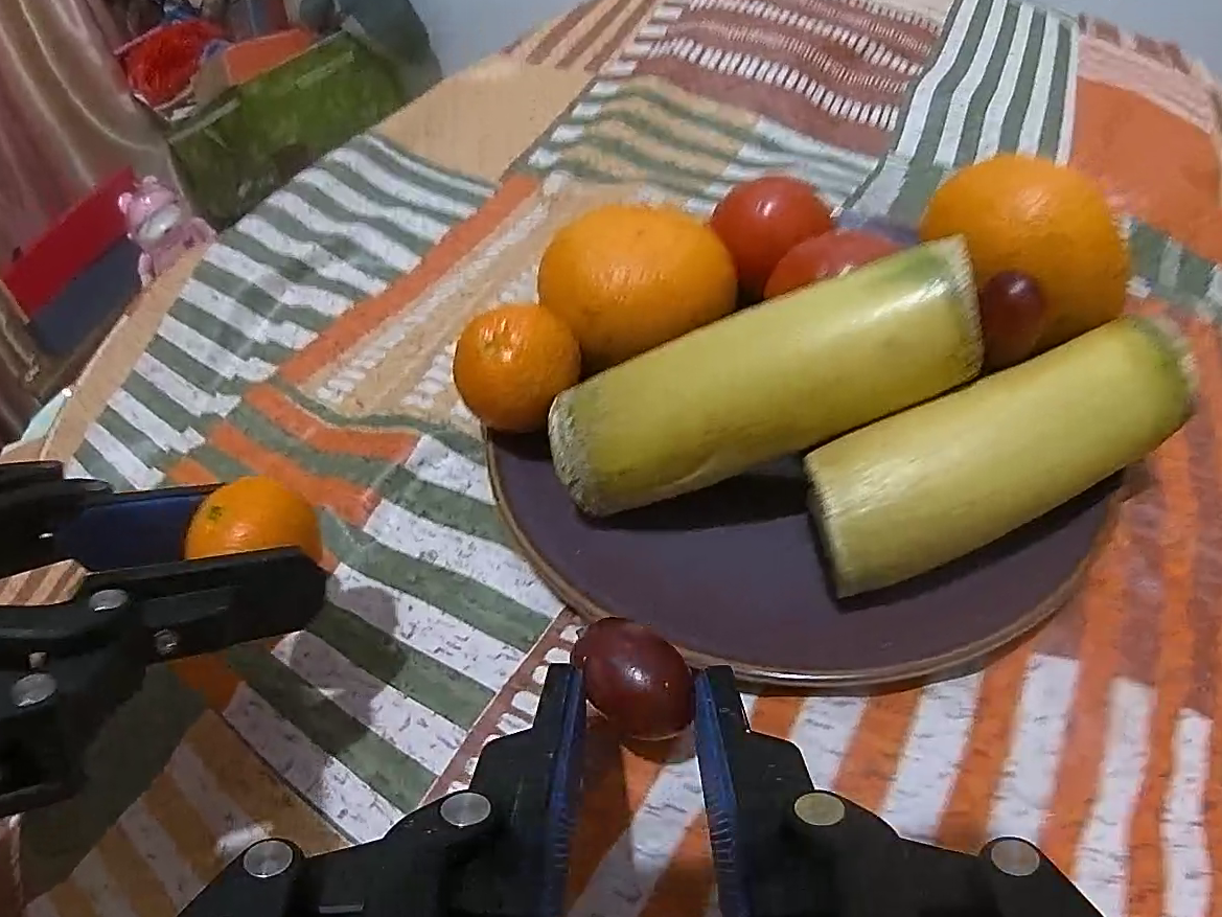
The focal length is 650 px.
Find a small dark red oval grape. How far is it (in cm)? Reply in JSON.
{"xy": [637, 680], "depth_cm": 11.8}
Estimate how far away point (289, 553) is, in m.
0.116
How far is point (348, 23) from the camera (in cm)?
101.7
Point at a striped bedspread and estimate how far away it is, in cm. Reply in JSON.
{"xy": [1107, 741], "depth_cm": 11.2}
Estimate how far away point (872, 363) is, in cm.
13.4
